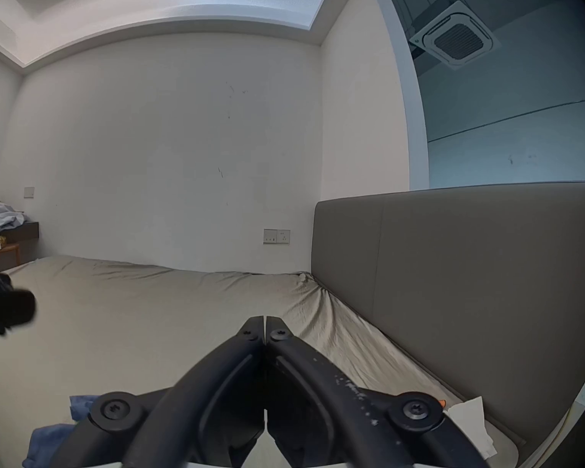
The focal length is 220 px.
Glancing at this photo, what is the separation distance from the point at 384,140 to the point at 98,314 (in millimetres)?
1324

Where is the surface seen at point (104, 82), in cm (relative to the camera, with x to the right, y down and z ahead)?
(-143.8, -118.8, 96.4)

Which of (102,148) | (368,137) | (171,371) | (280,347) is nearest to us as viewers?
(280,347)

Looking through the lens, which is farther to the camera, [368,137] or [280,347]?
[368,137]

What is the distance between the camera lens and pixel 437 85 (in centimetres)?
315.8

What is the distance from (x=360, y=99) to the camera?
943 mm

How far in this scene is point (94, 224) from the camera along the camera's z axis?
3.588ft

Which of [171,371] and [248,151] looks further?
[248,151]

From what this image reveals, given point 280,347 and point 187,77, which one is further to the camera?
point 187,77

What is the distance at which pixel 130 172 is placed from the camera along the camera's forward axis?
1.14 m

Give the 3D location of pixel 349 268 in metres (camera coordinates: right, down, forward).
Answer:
(0.257, 0.156, 0.955)

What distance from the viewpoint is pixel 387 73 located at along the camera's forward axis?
0.71m

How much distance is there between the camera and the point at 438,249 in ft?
1.60

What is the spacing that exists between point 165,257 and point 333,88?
5.272ft

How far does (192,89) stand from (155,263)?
1243 mm

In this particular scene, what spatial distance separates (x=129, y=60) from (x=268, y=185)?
157.0cm

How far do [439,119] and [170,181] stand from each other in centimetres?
480.3

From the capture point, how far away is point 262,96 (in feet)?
4.33

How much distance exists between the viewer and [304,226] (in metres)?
1.48

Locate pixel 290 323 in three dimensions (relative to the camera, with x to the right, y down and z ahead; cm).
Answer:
(-0.4, 33.8, 78.1)

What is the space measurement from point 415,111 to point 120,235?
5.876 ft

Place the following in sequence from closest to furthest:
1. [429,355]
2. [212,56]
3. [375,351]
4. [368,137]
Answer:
[429,355], [375,351], [368,137], [212,56]

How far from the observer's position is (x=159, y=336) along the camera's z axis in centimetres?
55.3
